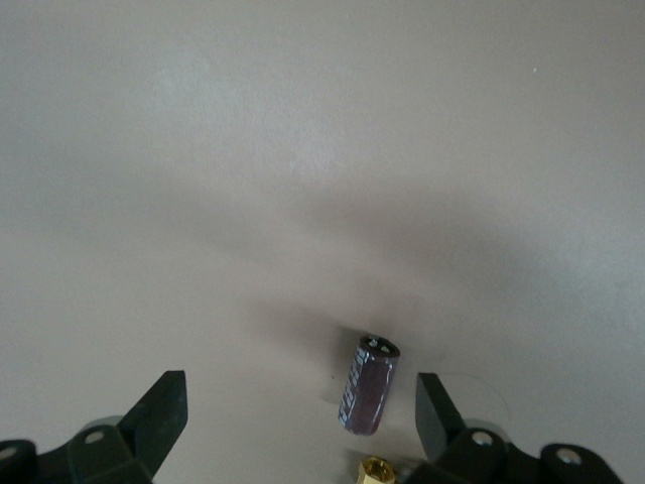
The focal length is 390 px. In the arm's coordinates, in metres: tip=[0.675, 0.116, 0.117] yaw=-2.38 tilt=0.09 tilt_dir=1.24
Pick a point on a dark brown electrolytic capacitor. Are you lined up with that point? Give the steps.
Dark brown electrolytic capacitor: pixel (373, 368)
Where the gripper would land: (325, 309)
Error right in the picture: about 0.034 m
Error up in the picture: about -0.032 m
Picture right, in the arm's axes = (cos(yaw), sin(yaw)) = (cos(-2.38), sin(-2.38)) = (-0.724, -0.690)
Picture up, in the arm's axes = (-sin(yaw), cos(yaw)) = (0.690, -0.724)
Move = error right * picture right + error up * picture up = 0.034 * (-0.724, -0.690) + (-0.032) * (0.690, -0.724) = (-0.047, 0.000) m
Target = tip + move = (0.675, 0.116) + (-0.047, 0.000) = (0.628, 0.116) m
Length of the move = sqrt((-0.047)^2 + 0.000^2) = 0.047 m
Lined up (within 0.02 m)? 0.047 >= 0.02, so no
